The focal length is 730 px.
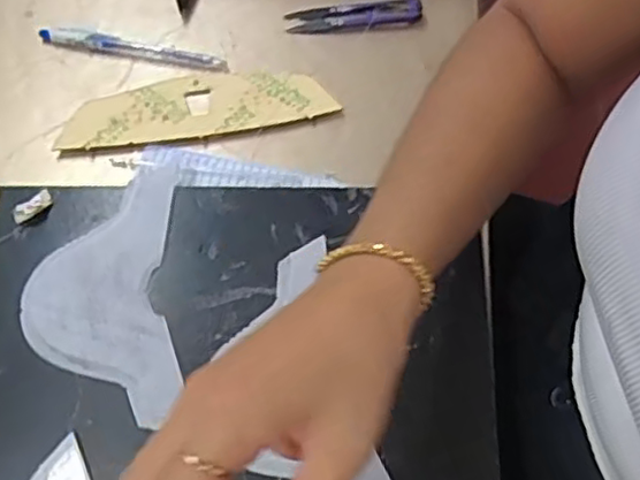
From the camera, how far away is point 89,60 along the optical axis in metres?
0.545

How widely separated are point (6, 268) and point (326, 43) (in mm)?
270

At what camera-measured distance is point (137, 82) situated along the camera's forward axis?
535 mm

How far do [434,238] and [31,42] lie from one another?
379mm

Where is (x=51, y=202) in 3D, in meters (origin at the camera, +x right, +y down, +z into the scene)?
(-0.167, -0.023, 0.467)

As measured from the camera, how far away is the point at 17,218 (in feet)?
1.513

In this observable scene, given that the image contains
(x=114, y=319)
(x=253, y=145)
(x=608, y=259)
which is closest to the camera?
(x=608, y=259)

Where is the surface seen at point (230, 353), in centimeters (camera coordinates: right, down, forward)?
(-3.2, 4.2, 26.9)

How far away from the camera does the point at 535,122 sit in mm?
382

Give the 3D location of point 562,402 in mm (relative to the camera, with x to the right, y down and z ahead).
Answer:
(148, 99, 434)

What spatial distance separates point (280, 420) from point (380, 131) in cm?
30.6

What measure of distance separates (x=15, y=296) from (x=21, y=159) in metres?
0.115

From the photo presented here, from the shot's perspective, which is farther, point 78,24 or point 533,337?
point 78,24

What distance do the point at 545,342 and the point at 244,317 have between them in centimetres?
18.7

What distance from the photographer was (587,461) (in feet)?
1.374

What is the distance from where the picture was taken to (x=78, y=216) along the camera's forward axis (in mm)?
466

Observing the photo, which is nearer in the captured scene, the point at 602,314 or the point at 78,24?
the point at 602,314

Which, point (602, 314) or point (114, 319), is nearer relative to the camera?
point (602, 314)

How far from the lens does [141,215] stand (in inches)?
18.14

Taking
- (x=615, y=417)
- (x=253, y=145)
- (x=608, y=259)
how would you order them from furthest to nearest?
1. (x=253, y=145)
2. (x=615, y=417)
3. (x=608, y=259)

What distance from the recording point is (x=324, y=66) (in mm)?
536

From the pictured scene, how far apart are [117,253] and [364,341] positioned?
22.9 centimetres

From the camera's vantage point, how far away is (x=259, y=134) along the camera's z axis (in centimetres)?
51.2
